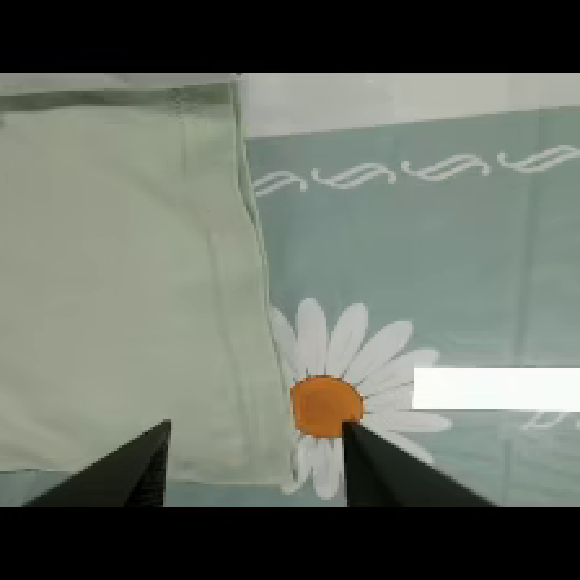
Operator: How far is the surface at (x=446, y=415) located from the surface at (x=560, y=433) (inches)? Leave out the unit.
Robot: 2.2
Operator: What distance is the surface at (x=343, y=488) from the camera at (inches)? Leave out the unit.
Robot: 12.9
Operator: Say how far the surface at (x=343, y=488) is from the surface at (x=187, y=280). (Unit: inches) Leave out the unit.
Robot: 5.7
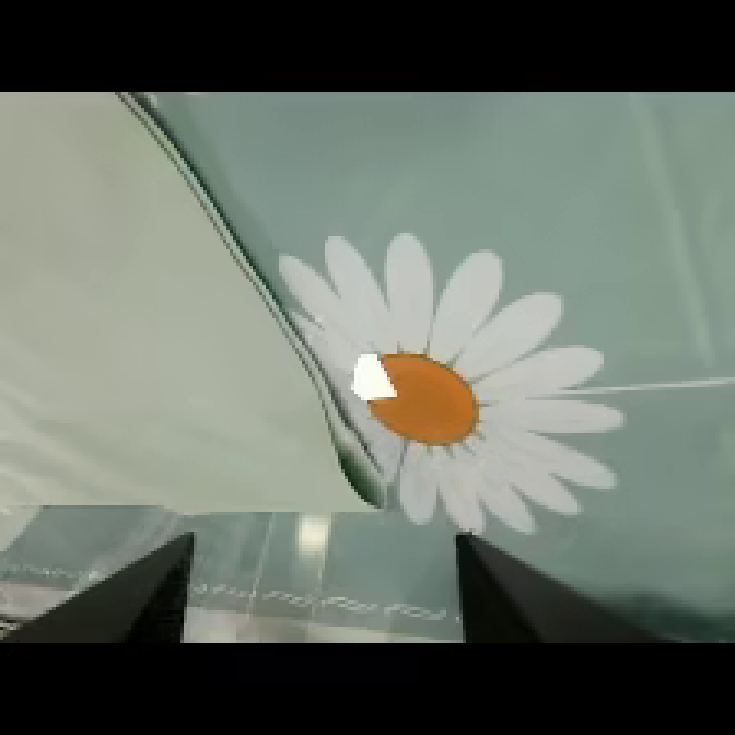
Operator: How far is the surface at (x=162, y=326) located from the surface at (x=211, y=303) (inches)? Leave out the unit.
Robot: 1.1
Operator: What distance is the surface at (x=211, y=303) from the camera at (inches)? Leave out the unit.
Robot: 10.2
Operator: Say how far the surface at (x=536, y=493) is from the surface at (x=293, y=506). (Unit: inches) Leave out the unit.
Robot: 4.1
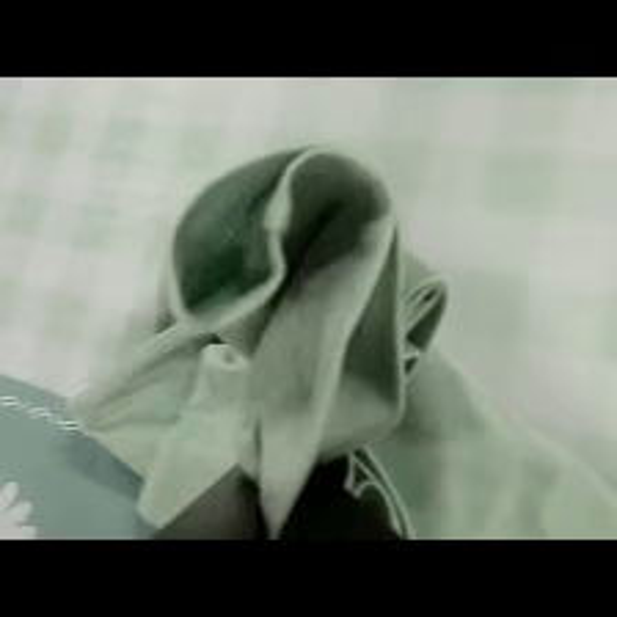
Operator: How far is the surface at (x=555, y=309) located from the surface at (x=612, y=329) (inches)? Leave out the unit.
Robot: 1.2
Operator: What distance is the surface at (x=555, y=309) from the camera at (inches)? Leave out the unit.
Robot: 13.7
Operator: Say how far the surface at (x=384, y=130) is from the surface at (x=48, y=227). (Unit: inches) Leave out the unit.
Robot: 11.7
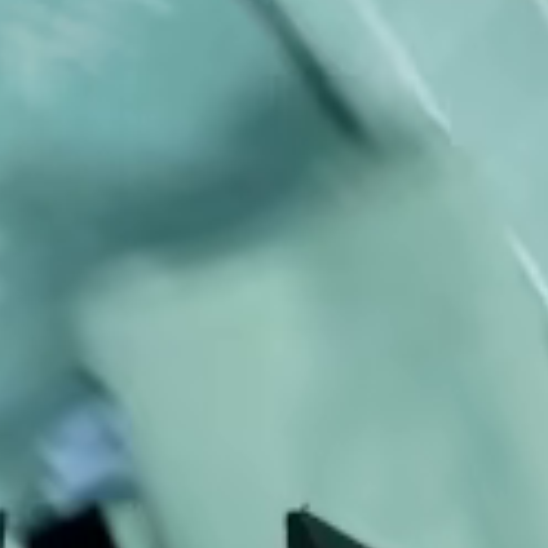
Operator: How far is the surface at (x=99, y=86) located from the surface at (x=28, y=342) (inches)? Leave out the unit.
Robot: 4.0
Operator: What distance is the surface at (x=528, y=165) from the camera at (inches)? Leave out the unit.
Robot: 16.0
Operator: Say how far the surface at (x=165, y=108) is from the surface at (x=130, y=108). (Unit: inches) Leave out the unit.
Robot: 0.5
